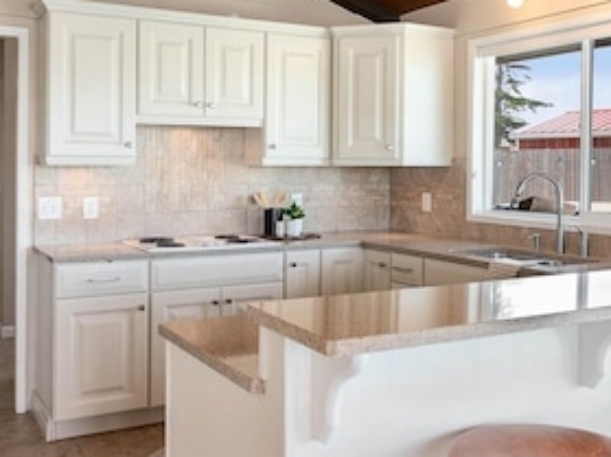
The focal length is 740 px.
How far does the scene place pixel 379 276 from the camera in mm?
4287

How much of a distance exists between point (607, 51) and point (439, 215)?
1479 millimetres

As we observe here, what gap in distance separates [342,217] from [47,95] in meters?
2.03

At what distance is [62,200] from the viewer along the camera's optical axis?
4155mm

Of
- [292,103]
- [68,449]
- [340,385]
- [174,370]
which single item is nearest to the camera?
[340,385]

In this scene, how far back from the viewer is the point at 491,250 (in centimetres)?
394

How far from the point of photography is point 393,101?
14.3 ft

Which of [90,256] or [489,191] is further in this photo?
[489,191]

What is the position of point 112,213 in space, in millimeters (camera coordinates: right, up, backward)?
(-1091, 95, -4295)

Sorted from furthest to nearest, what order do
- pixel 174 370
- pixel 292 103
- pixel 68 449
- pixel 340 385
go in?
pixel 292 103 → pixel 68 449 → pixel 174 370 → pixel 340 385

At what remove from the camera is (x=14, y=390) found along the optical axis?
4.59m

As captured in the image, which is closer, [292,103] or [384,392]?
[384,392]

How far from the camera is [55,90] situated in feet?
12.5

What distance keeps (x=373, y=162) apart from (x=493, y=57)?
37.5 inches

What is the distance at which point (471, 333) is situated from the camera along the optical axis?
4.70ft

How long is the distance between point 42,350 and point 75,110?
126cm

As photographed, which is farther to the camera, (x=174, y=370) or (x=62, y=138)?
(x=62, y=138)

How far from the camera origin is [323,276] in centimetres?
432

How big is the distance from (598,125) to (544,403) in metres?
2.36

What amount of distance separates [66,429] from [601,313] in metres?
2.98

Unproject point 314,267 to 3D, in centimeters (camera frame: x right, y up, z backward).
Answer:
(6, -22, -429)

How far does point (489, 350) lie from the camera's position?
1.73 meters

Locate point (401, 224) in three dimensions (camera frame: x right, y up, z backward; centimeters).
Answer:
(66, 4, -502)
